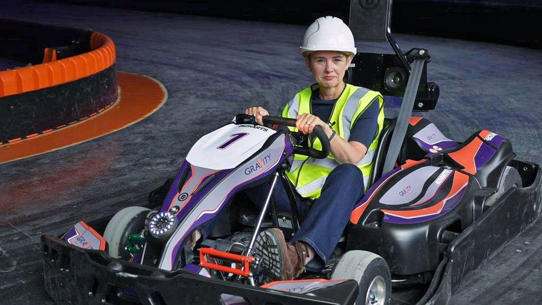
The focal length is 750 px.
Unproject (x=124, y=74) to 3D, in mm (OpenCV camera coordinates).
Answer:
(-1630, -863, 8312)

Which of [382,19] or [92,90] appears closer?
[382,19]

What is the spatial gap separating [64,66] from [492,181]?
12.3ft

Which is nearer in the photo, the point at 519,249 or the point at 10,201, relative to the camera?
the point at 519,249

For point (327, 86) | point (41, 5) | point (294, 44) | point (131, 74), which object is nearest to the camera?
point (327, 86)

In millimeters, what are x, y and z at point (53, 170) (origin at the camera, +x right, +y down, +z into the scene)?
(-1399, 118, 4793)

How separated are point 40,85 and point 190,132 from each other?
46.4 inches

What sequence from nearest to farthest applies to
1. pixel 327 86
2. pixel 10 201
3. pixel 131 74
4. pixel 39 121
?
pixel 327 86 → pixel 10 201 → pixel 39 121 → pixel 131 74

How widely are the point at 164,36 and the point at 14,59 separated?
263 cm

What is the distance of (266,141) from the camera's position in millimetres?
2734

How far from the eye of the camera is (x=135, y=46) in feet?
34.5

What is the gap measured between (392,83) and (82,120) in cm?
335

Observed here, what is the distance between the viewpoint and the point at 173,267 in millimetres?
2484

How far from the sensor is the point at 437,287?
264 cm

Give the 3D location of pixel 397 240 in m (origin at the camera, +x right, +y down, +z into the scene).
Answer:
(0.47, 0.32, 2.76)

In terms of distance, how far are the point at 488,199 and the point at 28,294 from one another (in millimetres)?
2046

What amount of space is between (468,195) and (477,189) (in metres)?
0.10

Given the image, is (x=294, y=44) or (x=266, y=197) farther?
(x=294, y=44)

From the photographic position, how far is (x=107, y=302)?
8.00 ft

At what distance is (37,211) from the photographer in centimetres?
405

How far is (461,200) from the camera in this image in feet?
9.79

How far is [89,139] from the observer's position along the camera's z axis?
557 centimetres

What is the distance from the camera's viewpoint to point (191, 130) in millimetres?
5855
